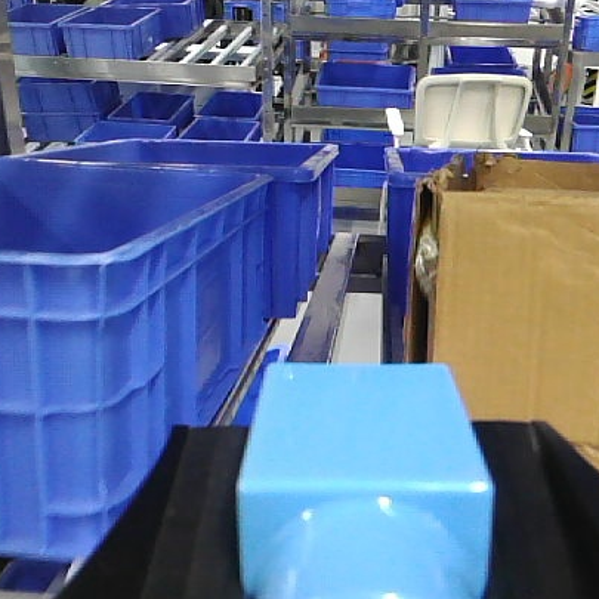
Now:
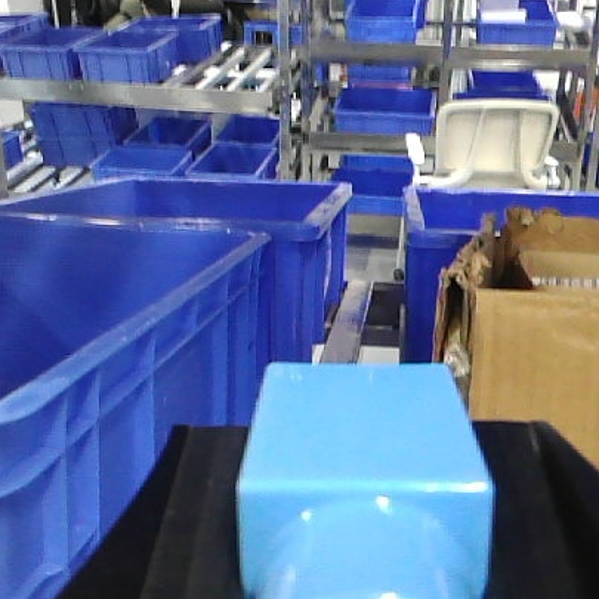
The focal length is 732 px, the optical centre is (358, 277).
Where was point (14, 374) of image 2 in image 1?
hidden
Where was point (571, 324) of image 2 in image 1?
[511, 215]
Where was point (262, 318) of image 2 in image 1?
[265, 248]
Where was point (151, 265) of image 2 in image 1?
[169, 203]
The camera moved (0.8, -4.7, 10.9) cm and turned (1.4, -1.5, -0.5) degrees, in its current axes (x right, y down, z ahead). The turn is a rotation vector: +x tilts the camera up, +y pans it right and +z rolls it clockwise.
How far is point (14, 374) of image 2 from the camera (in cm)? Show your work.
Same point in image 1: hidden, so can't triangulate
Estimated depth ≈ 66.3 cm
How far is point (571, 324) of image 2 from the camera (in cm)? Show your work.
Same point in image 1: (511, 215)
Lens distortion: small
With the camera's turn undone = (511, 215) rotated by (-1.4, 1.5, 0.5) degrees = (531, 234)
Disparity in y = 234 - 324 = -90 px
Pixels from centre = 234 - 277 = -43 px
Depth = (focal length × move down - pixels from centre × move ahead) / disparity = (732 × (-4.7) - (-43) × 10.9) / (-90) = (-3440.4 - (-468.7)) / (-90) = -2971.7 / (-90) = 33.0 cm
